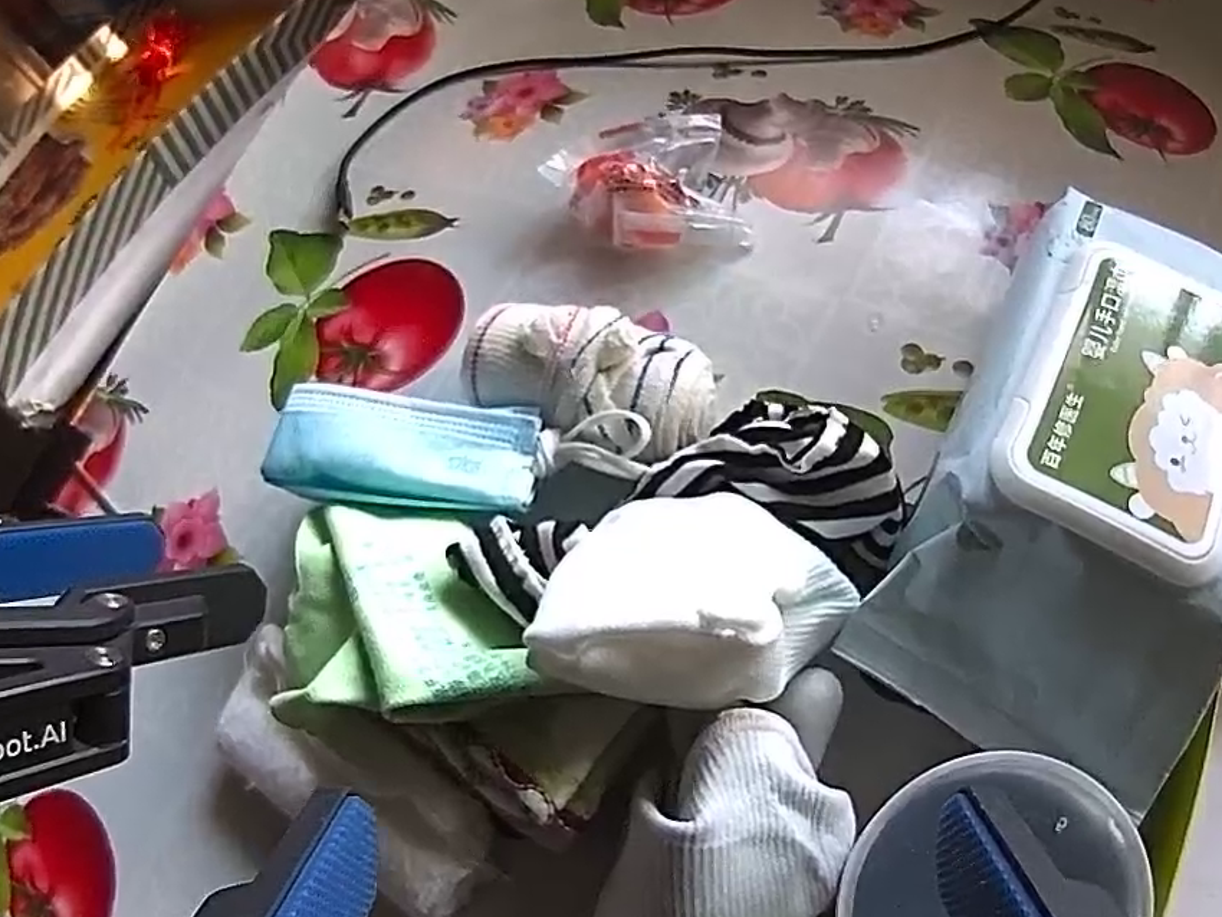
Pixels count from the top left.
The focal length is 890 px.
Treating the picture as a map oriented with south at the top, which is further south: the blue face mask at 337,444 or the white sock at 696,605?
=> the blue face mask
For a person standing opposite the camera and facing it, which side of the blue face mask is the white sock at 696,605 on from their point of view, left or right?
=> left
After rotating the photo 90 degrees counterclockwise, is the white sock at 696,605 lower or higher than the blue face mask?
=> higher
